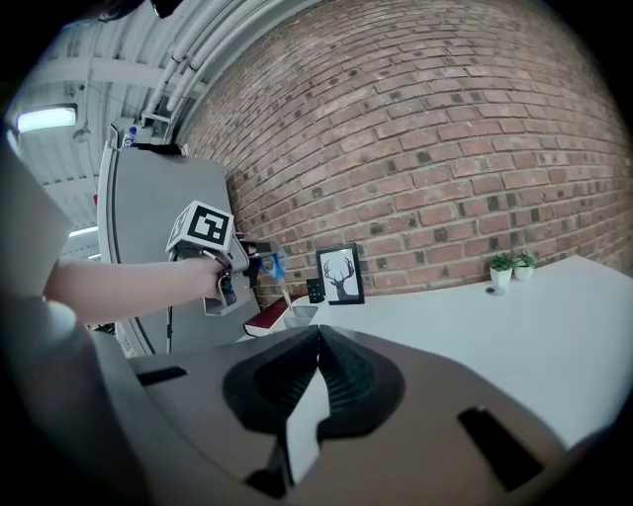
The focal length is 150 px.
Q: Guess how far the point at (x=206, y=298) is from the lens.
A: Depth: 21.4 cm.
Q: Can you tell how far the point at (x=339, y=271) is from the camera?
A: 51.1 cm, roughly.
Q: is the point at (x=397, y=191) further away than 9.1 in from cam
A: yep
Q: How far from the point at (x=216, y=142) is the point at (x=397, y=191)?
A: I'd say 113.9 cm.
